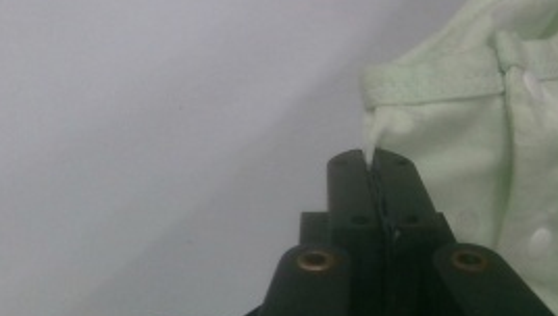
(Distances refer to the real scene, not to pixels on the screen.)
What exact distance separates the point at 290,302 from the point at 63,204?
0.418ft

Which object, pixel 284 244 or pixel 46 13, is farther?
pixel 46 13

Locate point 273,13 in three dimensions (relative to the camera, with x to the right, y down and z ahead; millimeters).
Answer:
(-2, -71, 222)

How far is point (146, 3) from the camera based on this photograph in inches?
8.92

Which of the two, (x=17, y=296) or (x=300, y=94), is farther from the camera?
(x=300, y=94)

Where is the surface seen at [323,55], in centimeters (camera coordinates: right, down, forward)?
(2.1, -4.7, 20.6)

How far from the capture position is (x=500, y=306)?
0.191ft

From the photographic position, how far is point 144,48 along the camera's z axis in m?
0.208

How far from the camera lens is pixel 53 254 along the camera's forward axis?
155 mm

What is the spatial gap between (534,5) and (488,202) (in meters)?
0.062

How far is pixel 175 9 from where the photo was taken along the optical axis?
0.223 metres

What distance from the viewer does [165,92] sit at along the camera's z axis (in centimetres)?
19.4

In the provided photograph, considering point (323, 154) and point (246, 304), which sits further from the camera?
point (323, 154)

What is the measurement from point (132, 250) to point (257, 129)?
0.211ft

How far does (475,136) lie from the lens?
0.125 metres

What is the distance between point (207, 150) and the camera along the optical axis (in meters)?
0.177
